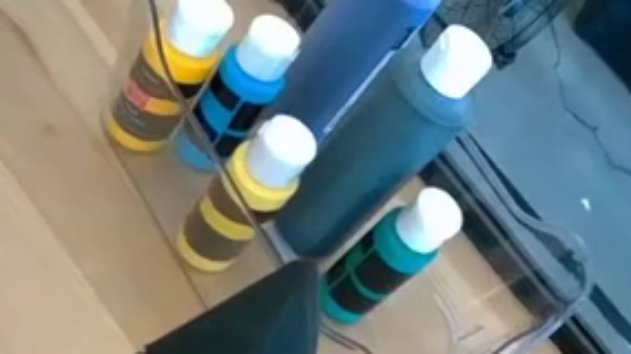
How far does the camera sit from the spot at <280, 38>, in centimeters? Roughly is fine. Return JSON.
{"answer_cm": 36}
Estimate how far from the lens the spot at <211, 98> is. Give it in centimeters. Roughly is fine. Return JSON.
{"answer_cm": 39}
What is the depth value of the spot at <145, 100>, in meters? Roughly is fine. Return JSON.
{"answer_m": 0.38}
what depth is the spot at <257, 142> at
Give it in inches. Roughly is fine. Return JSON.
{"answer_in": 13}
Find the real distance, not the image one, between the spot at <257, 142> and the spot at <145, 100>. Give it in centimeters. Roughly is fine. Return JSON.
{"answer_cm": 8}
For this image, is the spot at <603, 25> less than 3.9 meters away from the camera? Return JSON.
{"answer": true}
